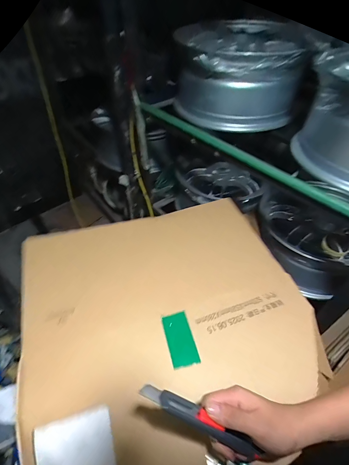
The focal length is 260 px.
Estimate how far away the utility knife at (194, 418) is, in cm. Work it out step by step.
Edge pixels: (143, 386), (262, 454)
Physical span parallel to the image plane ≈ 16.7 cm
Span in the image = sqrt((262 - 143)^2 + (454 - 386)^2) = 137 px
Depth = focal length * physical span / span in the image = 260 * 16.7 / 137 = 31.7 cm
